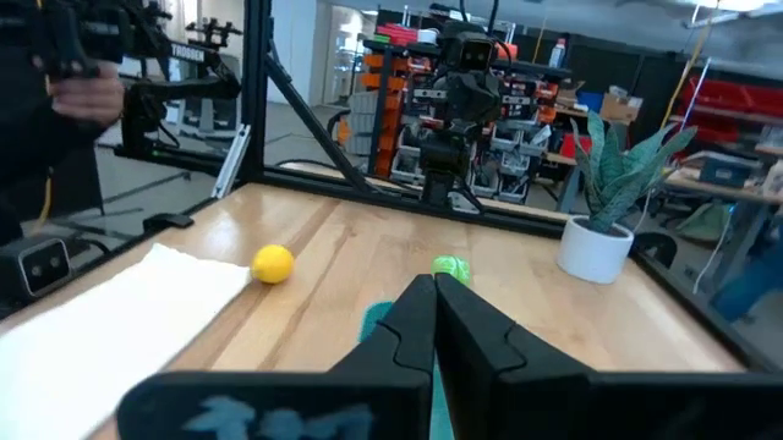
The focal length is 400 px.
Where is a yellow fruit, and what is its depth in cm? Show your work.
Pixel: (272, 264)
Opposite edges: (251, 264), (294, 264)
Size in the image = 294 - 251 = 43 px
Real size ≈ 4.3 cm
Distance = focal length × real size / size in the image = 400 × 4.3 / 43 = 40.0 cm
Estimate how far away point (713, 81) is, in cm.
327.6
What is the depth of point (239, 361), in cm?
31.0
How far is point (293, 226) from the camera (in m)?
0.56
